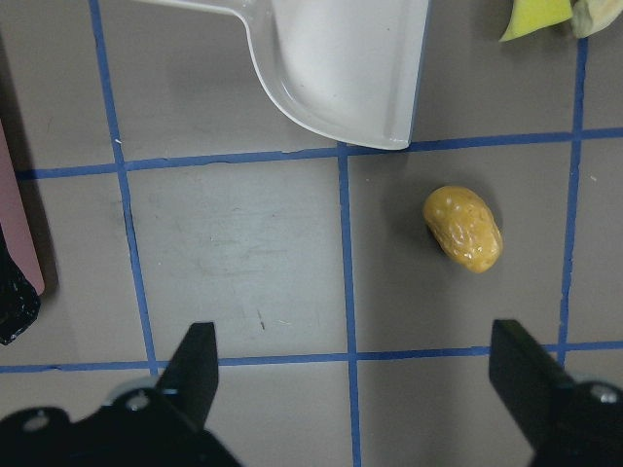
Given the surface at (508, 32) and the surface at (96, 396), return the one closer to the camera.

The surface at (508, 32) is closer.

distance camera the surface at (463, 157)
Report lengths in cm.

Estimated at 47.2 centimetres.

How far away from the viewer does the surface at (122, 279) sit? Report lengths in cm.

Maybe 50.1 centimetres.

